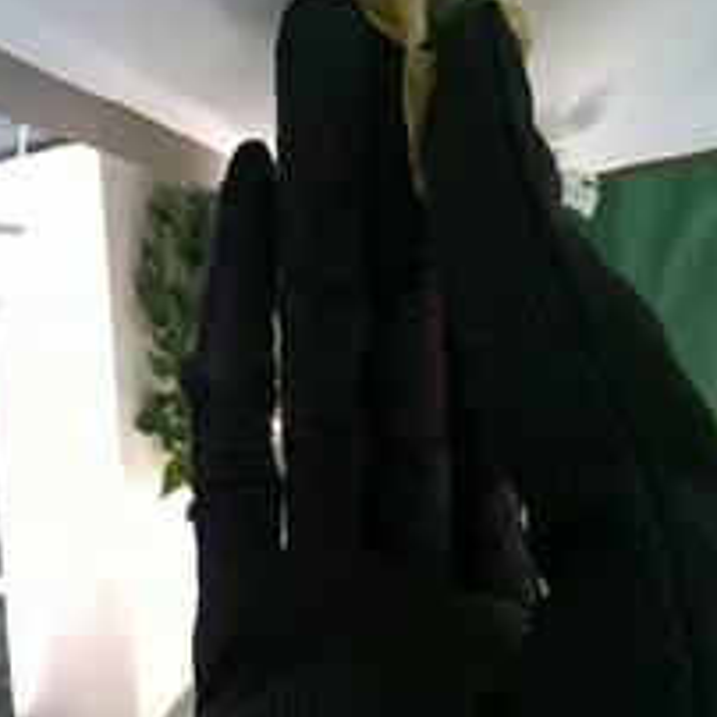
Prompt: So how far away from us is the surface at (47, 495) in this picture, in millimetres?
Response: Approximately 2346 millimetres.

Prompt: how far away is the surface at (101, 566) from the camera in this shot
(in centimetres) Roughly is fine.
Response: About 233 centimetres from the camera.

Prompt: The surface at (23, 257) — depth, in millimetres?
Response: Somewhere near 2287 millimetres.

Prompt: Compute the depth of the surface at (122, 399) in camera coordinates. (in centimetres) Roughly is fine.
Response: It's about 232 centimetres away.

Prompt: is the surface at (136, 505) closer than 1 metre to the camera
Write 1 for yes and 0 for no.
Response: 0

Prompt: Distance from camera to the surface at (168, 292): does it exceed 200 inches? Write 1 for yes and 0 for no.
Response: 0

